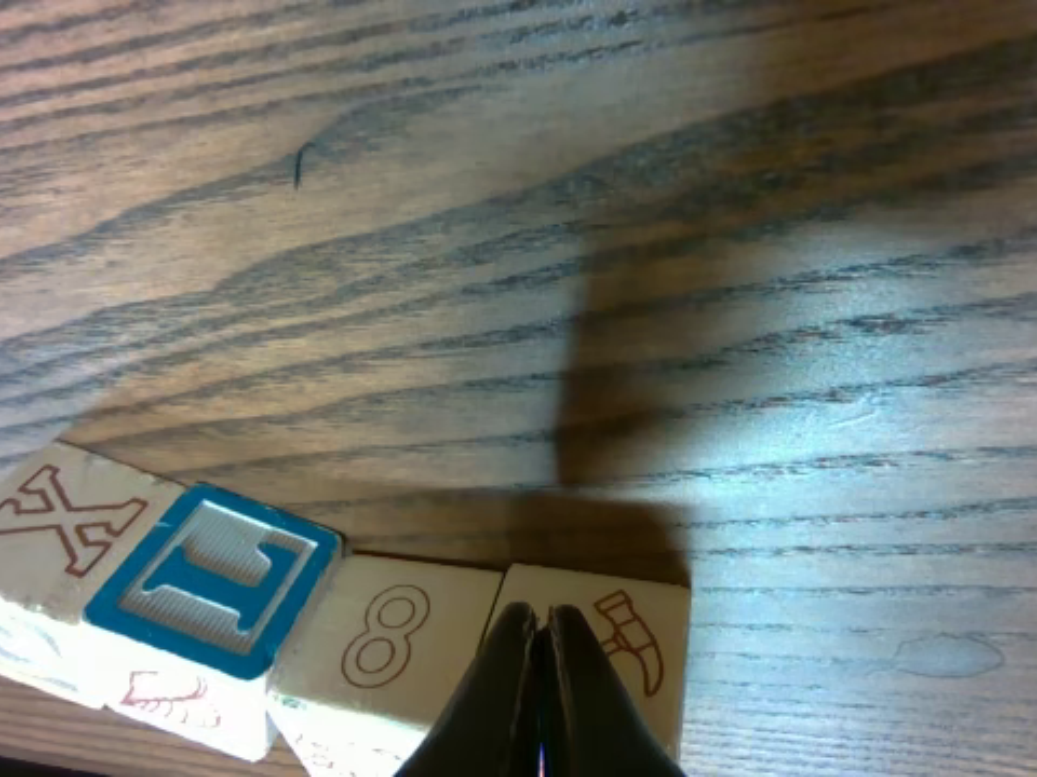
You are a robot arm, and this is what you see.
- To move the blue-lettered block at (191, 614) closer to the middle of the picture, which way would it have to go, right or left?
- Right
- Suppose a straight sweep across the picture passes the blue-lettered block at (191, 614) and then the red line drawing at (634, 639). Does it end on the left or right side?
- Right
